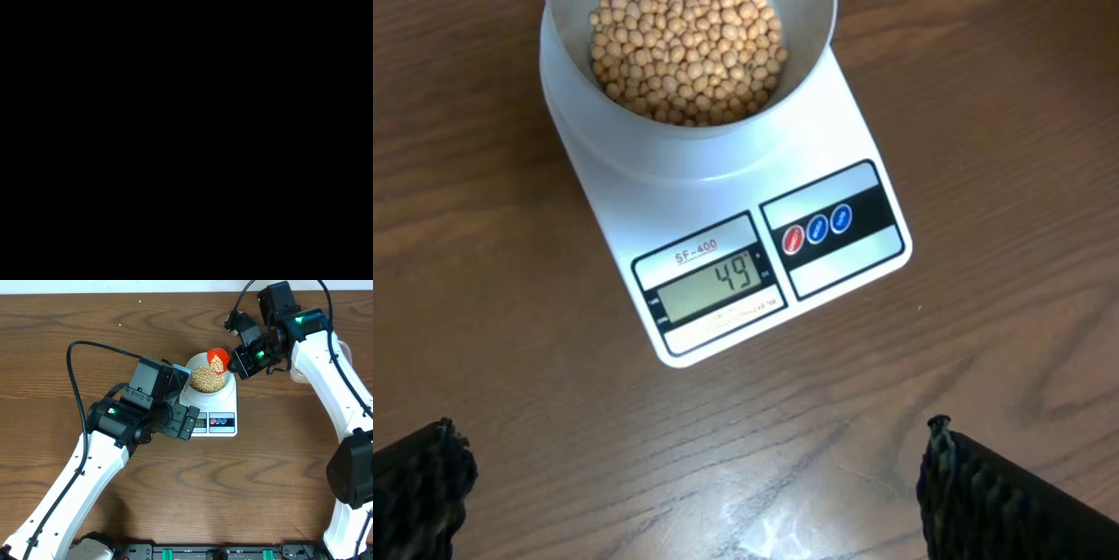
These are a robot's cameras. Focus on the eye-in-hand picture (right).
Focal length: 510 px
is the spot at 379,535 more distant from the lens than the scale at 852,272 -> Nope
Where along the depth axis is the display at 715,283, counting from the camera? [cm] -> 26 cm.
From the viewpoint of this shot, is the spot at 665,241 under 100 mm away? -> Nope
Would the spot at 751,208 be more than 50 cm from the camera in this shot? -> Nope
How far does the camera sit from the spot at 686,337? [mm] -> It's 259 mm away.
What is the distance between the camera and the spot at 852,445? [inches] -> It's roughly 11 in from the lens.
